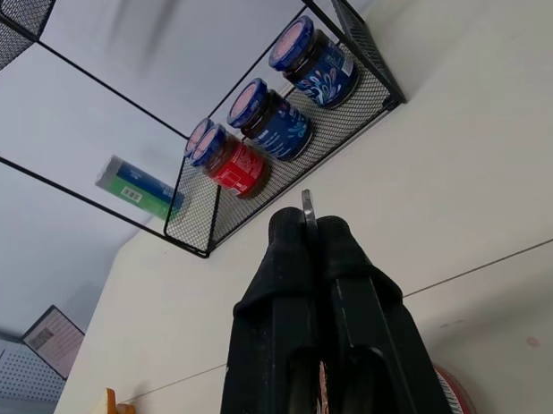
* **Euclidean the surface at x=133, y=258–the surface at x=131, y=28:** 43 cm
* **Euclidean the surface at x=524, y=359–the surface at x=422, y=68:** 24 cm
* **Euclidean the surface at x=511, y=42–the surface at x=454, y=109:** 6 cm
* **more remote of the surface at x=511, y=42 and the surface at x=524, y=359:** The surface at x=511, y=42
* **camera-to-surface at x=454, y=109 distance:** 25 cm
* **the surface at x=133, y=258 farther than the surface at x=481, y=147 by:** 49 cm
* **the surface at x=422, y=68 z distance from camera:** 30 cm
